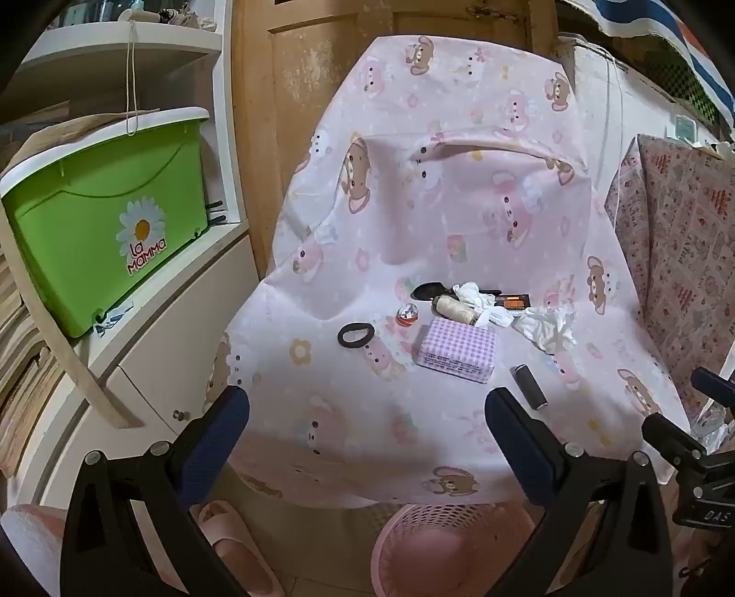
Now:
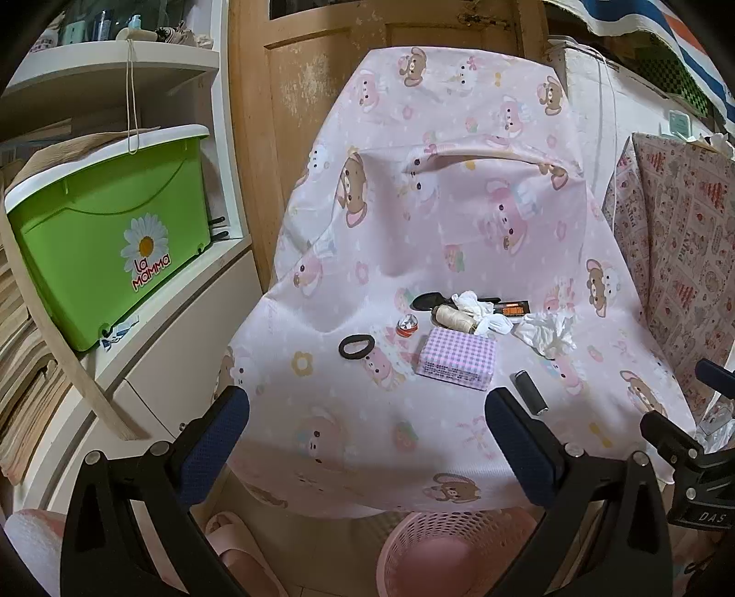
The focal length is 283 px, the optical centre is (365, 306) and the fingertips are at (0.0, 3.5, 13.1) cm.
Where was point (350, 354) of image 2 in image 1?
[349, 343]
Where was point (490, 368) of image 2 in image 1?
[491, 361]
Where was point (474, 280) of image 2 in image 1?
[476, 271]
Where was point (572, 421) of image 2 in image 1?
[571, 418]
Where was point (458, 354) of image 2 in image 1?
[460, 346]
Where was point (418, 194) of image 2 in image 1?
[423, 182]
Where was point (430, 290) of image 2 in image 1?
[431, 280]
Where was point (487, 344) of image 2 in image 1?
[488, 337]
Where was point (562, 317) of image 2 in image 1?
[564, 313]
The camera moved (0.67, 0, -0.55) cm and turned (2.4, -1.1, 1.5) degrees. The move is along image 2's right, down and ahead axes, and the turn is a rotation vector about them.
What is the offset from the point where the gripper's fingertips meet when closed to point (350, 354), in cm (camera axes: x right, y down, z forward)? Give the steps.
In image 1: (349, 343)
Lens distortion: small
Without the rotation = (349, 343) rotated by (-2.4, 1.1, -1.5) degrees = (355, 355)
Disparity in x = 355 - 350 = 5 px, too small to triangulate
Depth: about 29.8 cm
Right of the camera: about -1.7 cm
Down from the camera: about 5.2 cm
Offset = (right, down, depth) - fingertips = (-1.7, 5.2, 29.8) - (0.0, 3.5, 13.1) = (-1.7, 1.7, 16.7) cm
Between the fingers? no
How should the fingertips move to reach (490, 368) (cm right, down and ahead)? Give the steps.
In image 1: (491, 361)
Lens distortion: too large to triangulate
Depth: about 23.8 cm
Right of the camera: about 11.5 cm
Down from the camera: about 5.8 cm
Offset = (right, down, depth) - fingertips = (11.5, 5.8, 23.8) - (0.0, 3.5, 13.1) = (11.5, 2.3, 10.7) cm
Between the fingers? no
